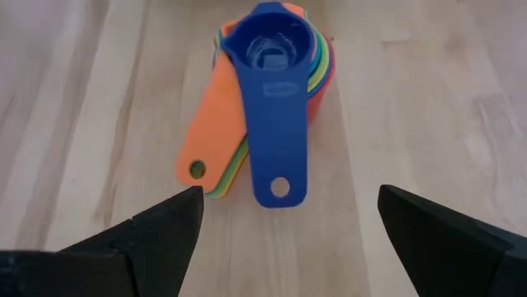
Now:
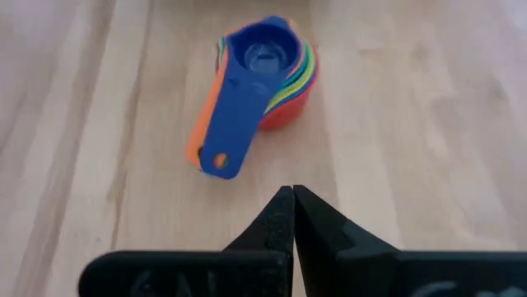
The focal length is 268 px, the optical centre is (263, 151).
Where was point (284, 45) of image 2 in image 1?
[293, 37]
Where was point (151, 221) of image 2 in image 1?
hidden
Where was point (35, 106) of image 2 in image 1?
[23, 112]
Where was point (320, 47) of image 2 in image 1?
[336, 40]
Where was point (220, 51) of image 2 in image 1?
[217, 47]
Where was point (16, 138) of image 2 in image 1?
[0, 148]
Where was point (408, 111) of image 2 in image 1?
[443, 112]
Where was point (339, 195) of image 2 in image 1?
[361, 214]
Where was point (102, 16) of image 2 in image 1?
[97, 14]
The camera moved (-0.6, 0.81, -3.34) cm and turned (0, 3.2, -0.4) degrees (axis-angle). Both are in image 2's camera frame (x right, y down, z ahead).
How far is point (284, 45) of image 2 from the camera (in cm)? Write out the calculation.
Match in image 1: (293, 37)
Lens distortion: small
Without the rotation = (293, 37) rotated by (0, -3.2, 0.4) degrees = (279, 38)
Shift in y = 38 − 45 = -7 px, too small to triangulate
Depth ≈ 21.2 cm
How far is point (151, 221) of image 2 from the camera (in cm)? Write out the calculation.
Match in image 1: hidden, so can't triangulate
Depth ≈ 22.0 cm
